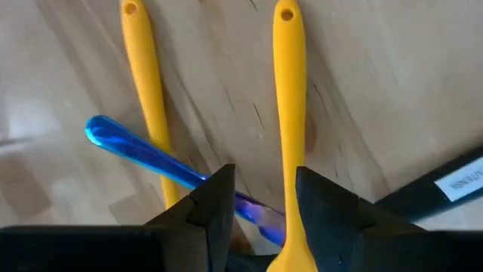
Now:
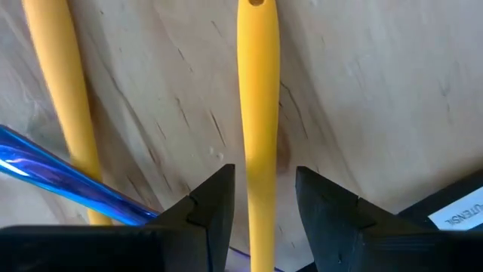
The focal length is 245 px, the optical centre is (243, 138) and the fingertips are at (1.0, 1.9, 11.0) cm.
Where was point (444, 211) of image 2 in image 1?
[448, 178]
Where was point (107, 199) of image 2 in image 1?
[175, 169]
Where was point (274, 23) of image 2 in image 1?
[301, 35]
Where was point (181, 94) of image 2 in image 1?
[230, 89]
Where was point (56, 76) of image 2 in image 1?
[141, 79]
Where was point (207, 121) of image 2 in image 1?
[250, 108]
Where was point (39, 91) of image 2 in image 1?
[128, 89]
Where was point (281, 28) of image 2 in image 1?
[308, 37]
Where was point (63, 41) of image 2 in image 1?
[149, 53]
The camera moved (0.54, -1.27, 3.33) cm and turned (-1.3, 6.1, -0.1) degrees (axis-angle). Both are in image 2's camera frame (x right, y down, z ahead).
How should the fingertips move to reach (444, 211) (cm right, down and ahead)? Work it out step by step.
Match in image 1: (448, 178)
Lens distortion: small
Without the rotation = (448, 178) rotated by (1.3, -6.1, 0.1) degrees = (407, 170)
Parallax in y = 170 - 211 = -41 px
Pixels from centre = 170 - 138 = 32 px
Depth = (focal length * move down - pixels from centre * move ahead) / parallax = (245 * (-1.27) - 32 * 3.33) / (-41) = (-311.15 - 106.56) / (-41) = -417.71 / (-41) = 10.2 cm
Right of the camera = (x - centre x) * depth / focal length = (444 - 243) * 10.2 / 245 = 8.4 cm
Down from the camera = (y - centre y) * depth / focal length = (211 - 138) * 10.2 / 245 = 3.0 cm
From the fingertips = (right, down, depth) - fingertips = (8.4, 3.0, 10.2) - (1.0, 1.9, 11.0) = (7.4, 1.1, -0.8) cm
Between the fingers? no
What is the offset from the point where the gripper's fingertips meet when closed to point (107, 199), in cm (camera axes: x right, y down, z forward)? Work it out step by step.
Match in image 1: (175, 169)
Lens distortion: small
Without the rotation = (175, 169) rotated by (1.3, -6.1, 0.1) degrees = (146, 164)
Parallax in x = 146 - 107 = 39 px
Pixels from centre = 146 - 243 = -97 px
Depth = (focal length * move right - pixels from centre * move ahead) / parallax = (245 * 0.54 - (-97) * 3.33) / 39 = (132.3 - (-323.01)) / 39 = 455.31 / 39 = 11.7 cm
Right of the camera = (x - centre x) * depth / focal length = (107 - 243) * 11.7 / 245 = -6.5 cm
Down from the camera = (y - centre y) * depth / focal length = (199 - 138) * 11.7 / 245 = 2.9 cm
From the fingertips = (right, down, depth) - fingertips = (-6.5, 2.9, 11.7) - (1.0, 1.9, 11.0) = (-7.5, 1.0, 0.7) cm
Between the fingers? no
